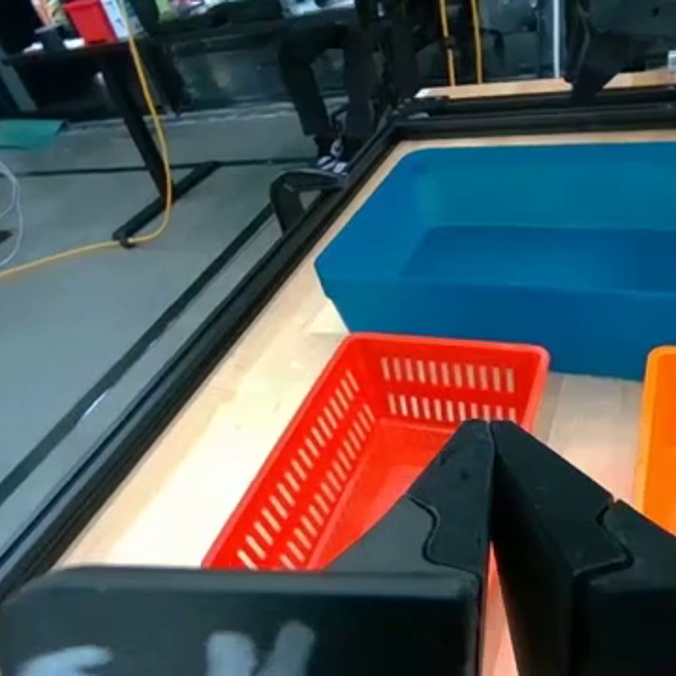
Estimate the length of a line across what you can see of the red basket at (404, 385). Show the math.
Actual size ≈ 15.3 cm
Edges: (222, 529), (493, 344)
Size in pixels = √((493 - 222)² + (529 - 344)²) = 328 px
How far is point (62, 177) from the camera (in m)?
3.552
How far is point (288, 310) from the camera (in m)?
0.475
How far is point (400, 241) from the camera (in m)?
0.482
